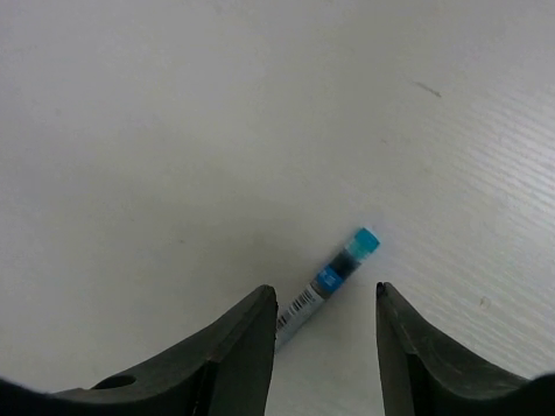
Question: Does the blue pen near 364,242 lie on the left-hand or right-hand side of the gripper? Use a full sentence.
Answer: With the gripper as reference, the blue pen near 364,242 sits to the right.

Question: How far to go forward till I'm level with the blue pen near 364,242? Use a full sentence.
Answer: The axial distance from the jaws to the blue pen near 364,242 is 2.8 centimetres.

